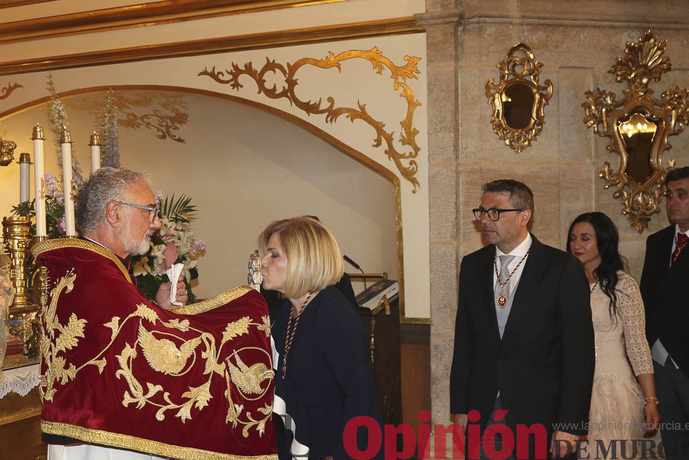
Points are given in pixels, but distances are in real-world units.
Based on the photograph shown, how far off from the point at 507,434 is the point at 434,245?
73.0 inches

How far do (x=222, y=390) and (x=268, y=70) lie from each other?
346 cm

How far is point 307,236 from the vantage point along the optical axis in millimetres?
2394

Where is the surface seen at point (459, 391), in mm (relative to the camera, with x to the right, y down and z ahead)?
(576, 807, 3291)

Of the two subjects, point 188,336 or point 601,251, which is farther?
point 601,251

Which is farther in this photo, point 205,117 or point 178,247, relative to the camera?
point 205,117

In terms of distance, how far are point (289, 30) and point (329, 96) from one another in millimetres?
585

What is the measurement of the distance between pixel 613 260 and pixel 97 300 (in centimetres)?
281

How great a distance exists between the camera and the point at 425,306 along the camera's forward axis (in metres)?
4.74

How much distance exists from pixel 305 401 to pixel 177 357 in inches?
20.6

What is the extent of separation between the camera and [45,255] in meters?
2.12

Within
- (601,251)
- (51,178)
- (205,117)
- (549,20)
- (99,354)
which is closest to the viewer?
(99,354)

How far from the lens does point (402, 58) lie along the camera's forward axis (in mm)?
4740

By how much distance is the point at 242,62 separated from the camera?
202 inches

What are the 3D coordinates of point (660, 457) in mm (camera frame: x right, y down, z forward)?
(1968, 1419, 4102)

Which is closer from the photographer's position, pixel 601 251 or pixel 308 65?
pixel 601 251

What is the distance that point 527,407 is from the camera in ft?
9.86

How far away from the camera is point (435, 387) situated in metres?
4.69

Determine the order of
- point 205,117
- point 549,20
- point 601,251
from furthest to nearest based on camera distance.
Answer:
point 205,117 > point 549,20 > point 601,251

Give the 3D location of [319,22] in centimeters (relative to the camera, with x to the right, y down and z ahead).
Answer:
(-18, -155, 491)

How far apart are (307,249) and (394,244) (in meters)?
3.55

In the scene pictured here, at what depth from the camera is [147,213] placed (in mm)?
2269

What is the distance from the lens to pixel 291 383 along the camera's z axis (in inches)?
93.8
